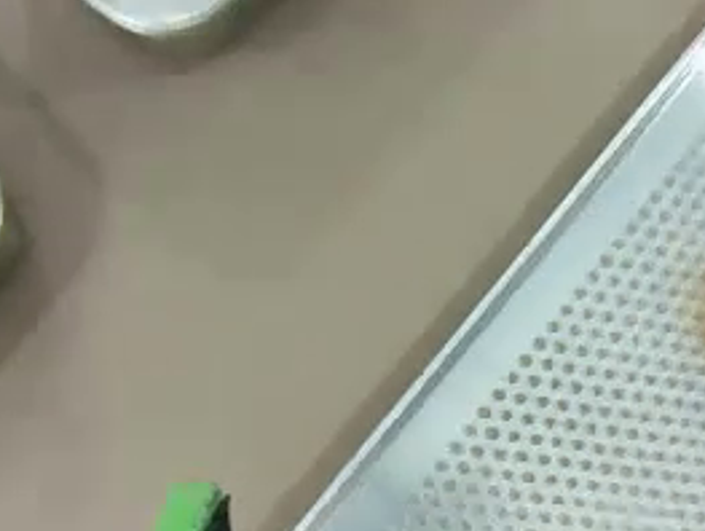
The tray at [644, 366] is at a depth of 35 centimetres.
The spot at pixel [534, 371] is at a depth of 35 centimetres.
The spot at pixel [465, 390] is at a depth of 35 centimetres.
